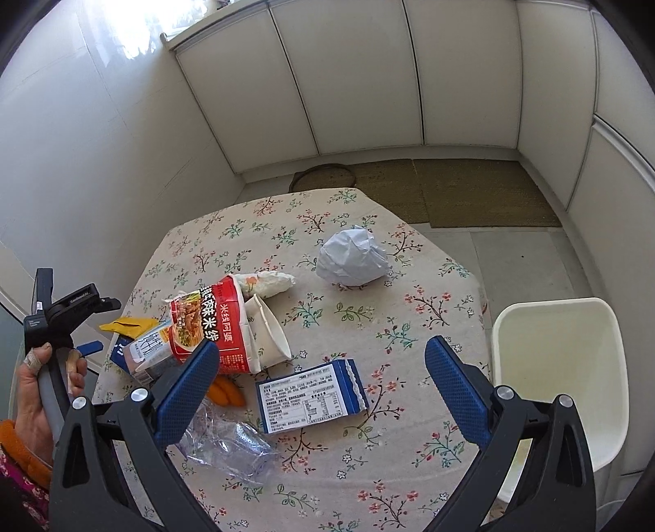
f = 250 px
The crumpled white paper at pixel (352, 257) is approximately 79 millimetres in width.
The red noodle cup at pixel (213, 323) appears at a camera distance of 229 millimetres.
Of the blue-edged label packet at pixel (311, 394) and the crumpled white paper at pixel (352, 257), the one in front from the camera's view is the blue-edged label packet.
